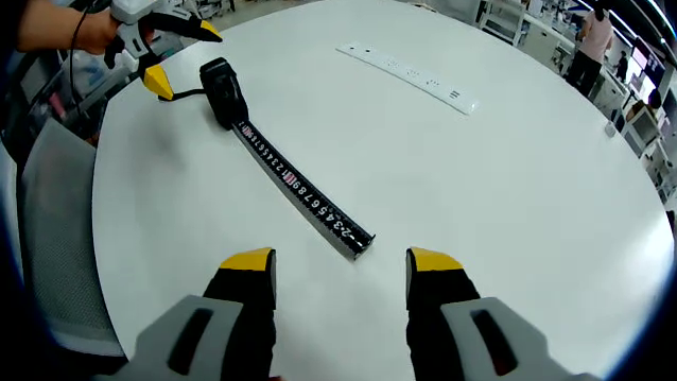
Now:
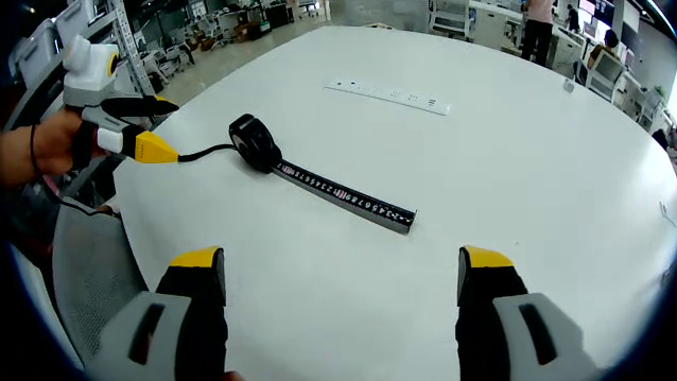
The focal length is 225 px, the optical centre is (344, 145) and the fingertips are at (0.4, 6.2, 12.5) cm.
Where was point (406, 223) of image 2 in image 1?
[356, 247]
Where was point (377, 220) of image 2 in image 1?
[320, 229]
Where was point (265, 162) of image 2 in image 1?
[226, 116]
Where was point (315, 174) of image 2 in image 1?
[270, 144]
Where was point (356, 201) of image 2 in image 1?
[303, 193]
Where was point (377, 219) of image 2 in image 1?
[320, 227]
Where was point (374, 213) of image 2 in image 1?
[318, 219]
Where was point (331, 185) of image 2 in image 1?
[283, 163]
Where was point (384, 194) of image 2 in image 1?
[347, 200]
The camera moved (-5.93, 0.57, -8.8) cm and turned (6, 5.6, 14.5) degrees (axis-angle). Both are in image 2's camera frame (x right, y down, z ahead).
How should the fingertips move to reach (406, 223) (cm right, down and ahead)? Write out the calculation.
Same point in image 1: (356, 247)
Lens distortion: small
Without the rotation = (356, 247) rotated by (-6, -5.6, -14.5) degrees = (364, 272)
Parallax in y = 272 - 223 = 49 px
Pixels from centre = 272 - 145 = 127 px
Depth = (focal length · move down - pixels from centre · move ahead) / parallax = (225 · 0.57 - 127 · (-8.8)) / 49 = (128.25 - (-1117.6)) / 49 = 1245.85 / 49 = 25.4 cm
Right of the camera ≈ 7.6 cm
Down from the camera ≈ 9.4 cm
From the fingertips = (right, down, depth) - fingertips = (7.6, 9.4, 25.4) - (0.4, 6.2, 12.5) = (7.2, 3.2, 12.9) cm
Would the fingertips close on that exact spot? no
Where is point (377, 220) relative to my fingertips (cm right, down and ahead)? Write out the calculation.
Same point in image 1: (320, 229)
Lens distortion: small
Without the rotation = (320, 229) rotated by (-6, -5.6, -14.5) degrees = (322, 264)
Parallax in x = 322 - 377 = -55 px
Pixels from centre = 322 - 344 = -22 px
Depth = (focal length · move right - pixels from centre · move ahead) / parallax = (225 · (-5.93) - (-22) · (-8.8)) / (-55) = (-1334.25 - 193.6) / (-55) = -1527.85 / (-55) = 27.8 cm
Right of the camera ≈ 4.3 cm
Down from the camera ≈ 9.7 cm
From the fingertips = (right, down, depth) - fingertips = (4.3, 9.7, 27.8) - (0.4, 6.2, 12.5) = (3.9, 3.5, 15.3) cm
Would the fingertips close on that exact spot? no
